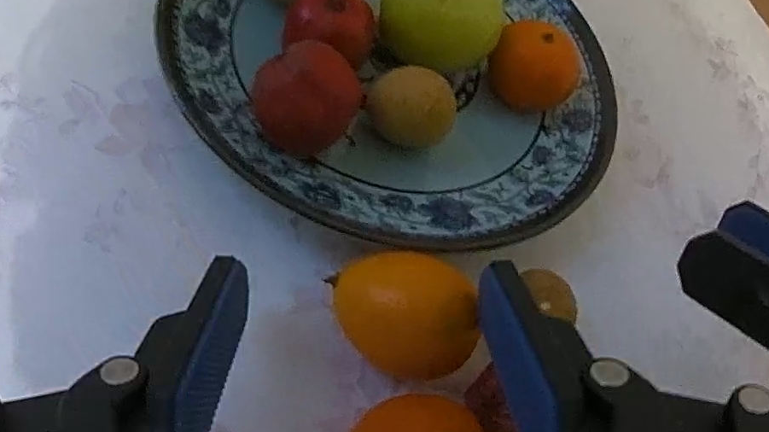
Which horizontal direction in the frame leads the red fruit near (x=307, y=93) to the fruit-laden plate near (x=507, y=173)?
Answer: right
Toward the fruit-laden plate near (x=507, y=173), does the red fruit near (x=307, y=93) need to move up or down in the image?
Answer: down
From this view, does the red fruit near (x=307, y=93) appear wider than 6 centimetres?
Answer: no
